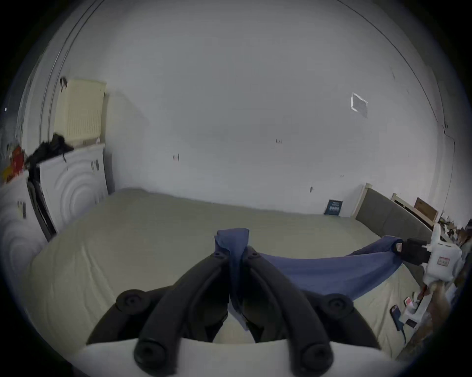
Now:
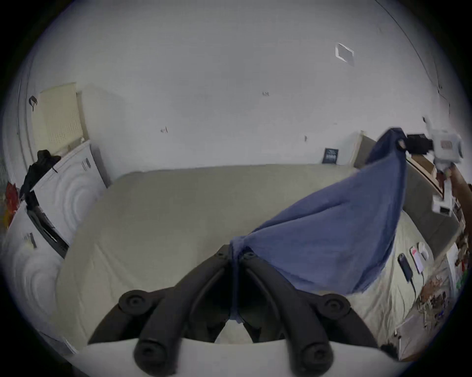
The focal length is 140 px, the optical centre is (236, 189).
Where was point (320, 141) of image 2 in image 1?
[325, 192]
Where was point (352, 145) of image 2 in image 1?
[357, 197]
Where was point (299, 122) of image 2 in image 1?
[306, 171]
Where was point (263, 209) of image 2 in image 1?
hidden
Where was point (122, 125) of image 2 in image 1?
[138, 139]
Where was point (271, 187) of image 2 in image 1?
[270, 233]
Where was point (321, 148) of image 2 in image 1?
[326, 199]
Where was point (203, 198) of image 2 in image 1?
[198, 232]
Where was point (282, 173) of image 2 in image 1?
[283, 221]
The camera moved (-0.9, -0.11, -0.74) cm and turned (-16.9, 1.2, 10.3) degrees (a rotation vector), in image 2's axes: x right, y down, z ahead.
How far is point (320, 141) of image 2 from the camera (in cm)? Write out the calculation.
Match in image 1: (325, 192)
Lens distortion: too large to triangulate
Estimated depth: about 80.3 cm
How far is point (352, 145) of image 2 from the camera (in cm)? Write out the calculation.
Match in image 1: (357, 197)
Lens distortion: too large to triangulate
Estimated depth: about 82.8 cm
